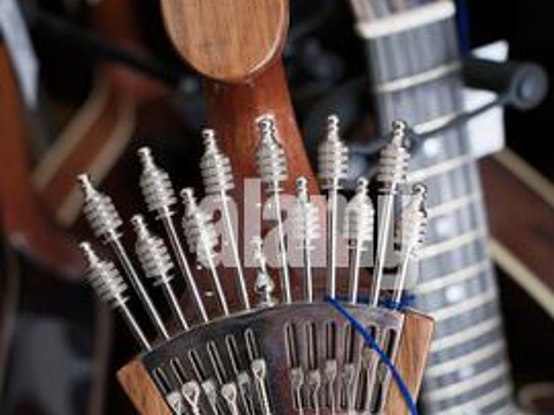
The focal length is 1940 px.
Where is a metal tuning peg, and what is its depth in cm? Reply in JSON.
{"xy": [273, 190], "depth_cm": 66.2}
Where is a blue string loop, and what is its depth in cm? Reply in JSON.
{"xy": [394, 376], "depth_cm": 67.3}
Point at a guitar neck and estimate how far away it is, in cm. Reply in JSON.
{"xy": [454, 272], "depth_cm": 85.2}
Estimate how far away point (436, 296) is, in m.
0.85
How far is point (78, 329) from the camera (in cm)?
106.5
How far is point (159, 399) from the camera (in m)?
0.67
